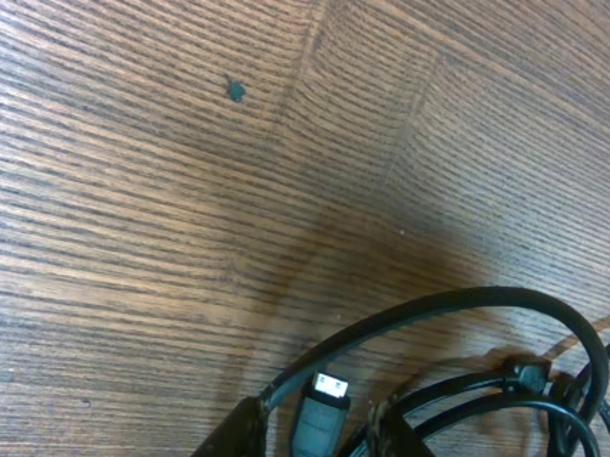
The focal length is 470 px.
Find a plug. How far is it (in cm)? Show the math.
Pixel: (324, 407)
Edge pixels: (290, 440), (332, 451)
Apparent size = sqrt((332 - 290)**2 + (451 - 440)**2) = 43 px
Real size ~ 1.3 cm
Depth = focal length * real size / apparent size = 470 * 1.3 / 43 = 14.2 cm
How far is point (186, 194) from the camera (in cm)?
11.6
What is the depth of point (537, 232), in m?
0.169
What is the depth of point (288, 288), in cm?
13.5
